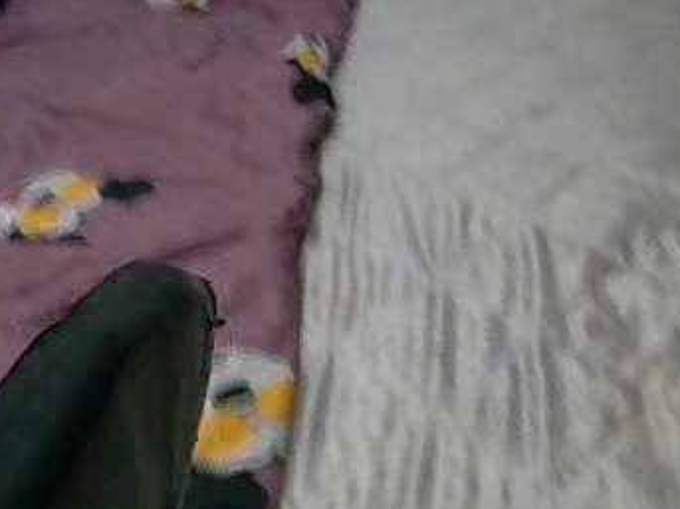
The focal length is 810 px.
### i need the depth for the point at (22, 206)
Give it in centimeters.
approximately 74.8 cm

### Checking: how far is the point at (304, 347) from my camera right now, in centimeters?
approximately 56.8 cm

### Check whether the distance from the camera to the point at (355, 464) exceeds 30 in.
no

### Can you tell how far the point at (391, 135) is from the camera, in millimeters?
approximately 781 mm

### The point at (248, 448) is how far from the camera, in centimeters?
approximately 48.4 cm

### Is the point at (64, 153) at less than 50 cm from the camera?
no

